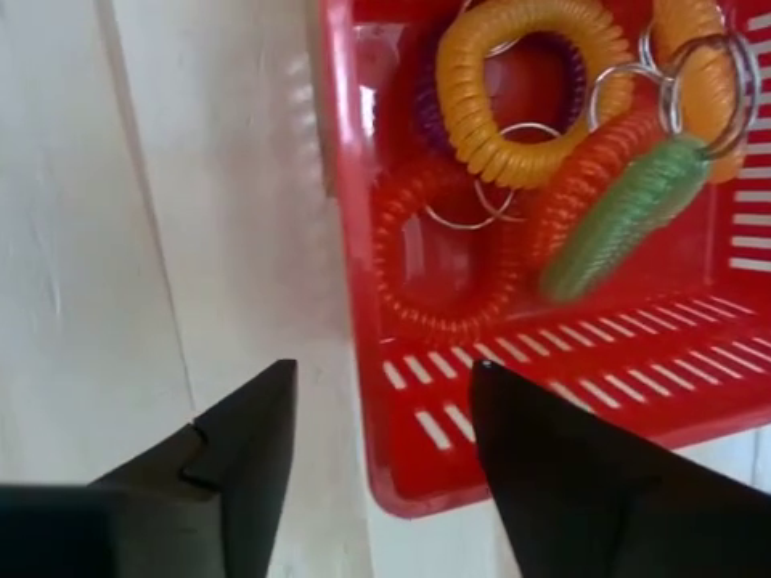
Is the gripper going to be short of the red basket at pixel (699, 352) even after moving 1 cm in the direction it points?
yes
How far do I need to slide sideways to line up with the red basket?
right 8 cm
